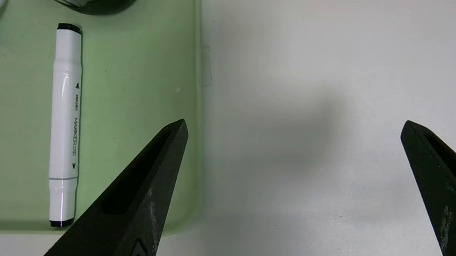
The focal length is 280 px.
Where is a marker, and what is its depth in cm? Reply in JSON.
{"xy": [67, 123], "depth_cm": 20.7}
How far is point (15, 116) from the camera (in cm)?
22.3
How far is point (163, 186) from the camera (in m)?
0.10
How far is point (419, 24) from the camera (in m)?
0.21
